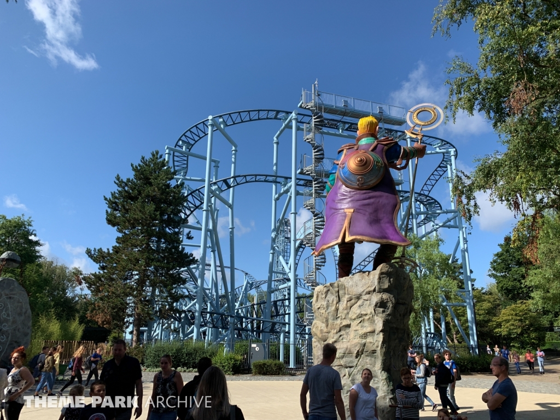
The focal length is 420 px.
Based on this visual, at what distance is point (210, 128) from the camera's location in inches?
863

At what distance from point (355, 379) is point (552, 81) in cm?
725

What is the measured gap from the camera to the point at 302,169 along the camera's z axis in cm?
2058

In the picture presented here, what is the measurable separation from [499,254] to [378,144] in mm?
39106

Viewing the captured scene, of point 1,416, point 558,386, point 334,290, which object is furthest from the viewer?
point 558,386

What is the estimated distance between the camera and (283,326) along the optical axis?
88.4ft

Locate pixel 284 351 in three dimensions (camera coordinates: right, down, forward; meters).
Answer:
(0.18, 6.11, 18.22)

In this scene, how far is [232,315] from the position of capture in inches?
824

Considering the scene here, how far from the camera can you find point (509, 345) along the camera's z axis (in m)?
33.0

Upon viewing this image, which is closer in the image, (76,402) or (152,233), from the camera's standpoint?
(76,402)

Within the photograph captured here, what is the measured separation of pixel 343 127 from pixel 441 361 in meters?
17.5

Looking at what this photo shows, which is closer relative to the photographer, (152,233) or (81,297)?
(152,233)

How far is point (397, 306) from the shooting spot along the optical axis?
20.6 ft

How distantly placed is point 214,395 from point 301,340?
19935mm

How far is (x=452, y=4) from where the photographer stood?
1028 centimetres

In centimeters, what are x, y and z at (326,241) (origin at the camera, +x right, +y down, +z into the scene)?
(76, 52, 692)

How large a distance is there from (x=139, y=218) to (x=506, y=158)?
46.7ft

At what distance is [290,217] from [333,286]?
41.5ft

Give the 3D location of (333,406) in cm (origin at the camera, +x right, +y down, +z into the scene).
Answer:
(46, 168, 363)

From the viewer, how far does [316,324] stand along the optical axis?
687 centimetres

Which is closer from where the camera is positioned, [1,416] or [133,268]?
[1,416]

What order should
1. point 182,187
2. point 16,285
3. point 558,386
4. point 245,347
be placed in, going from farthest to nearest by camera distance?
point 182,187 > point 245,347 > point 558,386 > point 16,285

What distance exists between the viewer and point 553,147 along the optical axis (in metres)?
8.45
